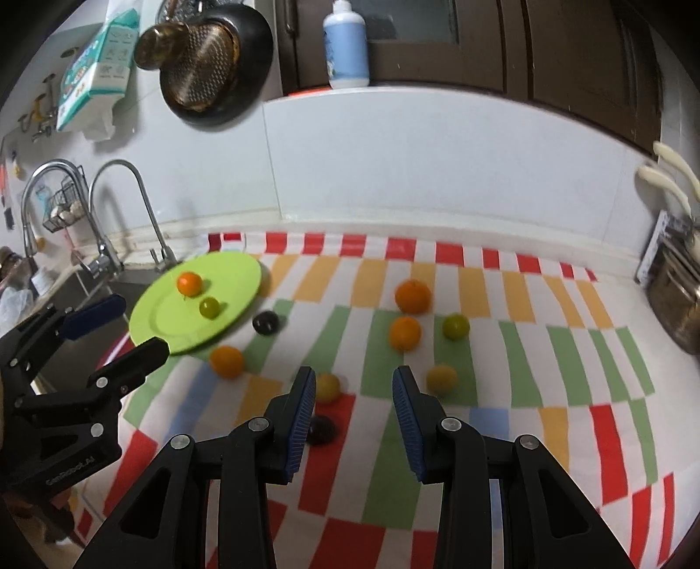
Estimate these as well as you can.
[INFO] the dark plum at (265, 323) distance to camera: 282 mm.
[INFO] the striped cloth at (525, 350) camera range: 250 mm.
[INFO] the yellow fruit at (327, 386) vs the green fruit at (209, 307) nearer camera: The yellow fruit.
[INFO] estimated depth of point (551, 185): 305 mm.
[INFO] the green plate at (236, 280) range from camera: 366 mm.
